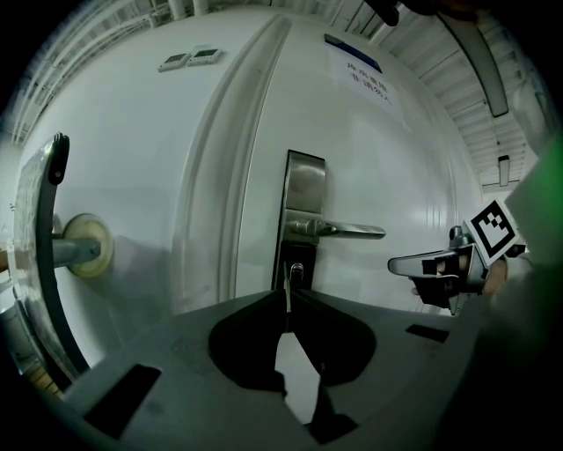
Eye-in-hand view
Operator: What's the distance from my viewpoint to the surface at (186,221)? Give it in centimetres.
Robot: 18.2 centimetres
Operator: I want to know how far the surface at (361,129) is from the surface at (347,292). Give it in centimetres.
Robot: 36.0 centimetres
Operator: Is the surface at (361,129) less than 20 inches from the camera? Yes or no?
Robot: yes
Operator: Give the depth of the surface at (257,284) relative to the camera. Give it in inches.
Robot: 7.7 inches
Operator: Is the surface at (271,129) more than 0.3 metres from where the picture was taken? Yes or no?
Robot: no
